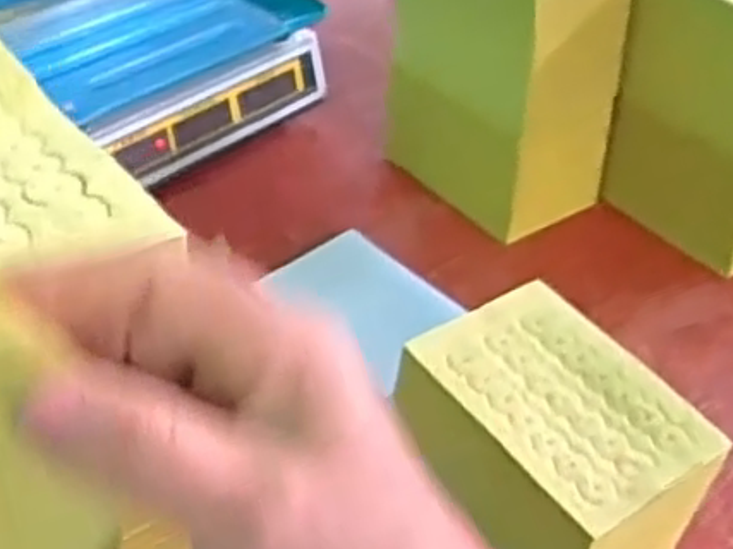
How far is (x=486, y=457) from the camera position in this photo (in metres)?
0.579

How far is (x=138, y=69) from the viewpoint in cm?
87.1

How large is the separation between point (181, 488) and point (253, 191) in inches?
26.73

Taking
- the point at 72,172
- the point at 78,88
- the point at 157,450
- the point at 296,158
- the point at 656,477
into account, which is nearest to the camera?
the point at 157,450

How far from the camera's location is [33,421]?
22.6cm

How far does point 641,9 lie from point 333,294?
337 mm

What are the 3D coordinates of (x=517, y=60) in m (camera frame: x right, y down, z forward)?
(0.117, -0.166, 0.786)

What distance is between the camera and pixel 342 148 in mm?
978

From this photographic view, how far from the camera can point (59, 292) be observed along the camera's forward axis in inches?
9.71

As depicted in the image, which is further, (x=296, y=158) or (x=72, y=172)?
(x=296, y=158)

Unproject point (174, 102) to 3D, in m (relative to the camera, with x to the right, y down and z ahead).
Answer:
(-0.165, -0.148, 0.861)

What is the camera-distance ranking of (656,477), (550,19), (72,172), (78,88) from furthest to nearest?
1. (78,88)
2. (550,19)
3. (656,477)
4. (72,172)

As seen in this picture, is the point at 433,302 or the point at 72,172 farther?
the point at 433,302

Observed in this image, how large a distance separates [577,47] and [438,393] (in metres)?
0.336

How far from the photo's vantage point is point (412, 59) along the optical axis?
876mm

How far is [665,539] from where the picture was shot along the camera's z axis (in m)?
0.638

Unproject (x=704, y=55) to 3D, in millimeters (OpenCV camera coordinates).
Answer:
(262, -170, 789)

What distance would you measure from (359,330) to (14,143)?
399 mm

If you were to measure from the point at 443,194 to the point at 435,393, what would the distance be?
0.343 meters

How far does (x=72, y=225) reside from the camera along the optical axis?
364 millimetres

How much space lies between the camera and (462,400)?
1.934ft

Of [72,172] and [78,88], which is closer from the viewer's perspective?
[72,172]

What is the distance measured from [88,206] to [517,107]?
50.2 cm
